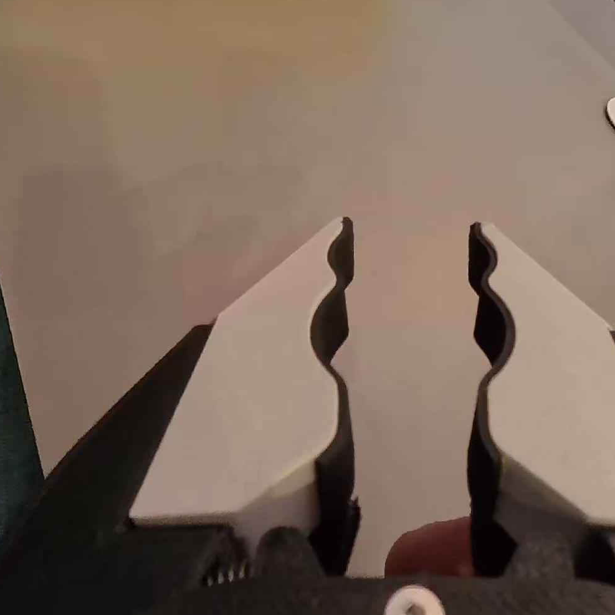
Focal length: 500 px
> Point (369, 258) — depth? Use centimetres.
Roughly 25.7 centimetres.
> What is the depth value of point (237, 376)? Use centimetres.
Somewhere near 8.7 centimetres.
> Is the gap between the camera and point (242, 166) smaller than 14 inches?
Yes
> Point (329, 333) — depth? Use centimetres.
10.3 centimetres or so.
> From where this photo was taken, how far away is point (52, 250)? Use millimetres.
237 millimetres or so.
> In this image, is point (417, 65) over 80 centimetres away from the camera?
No
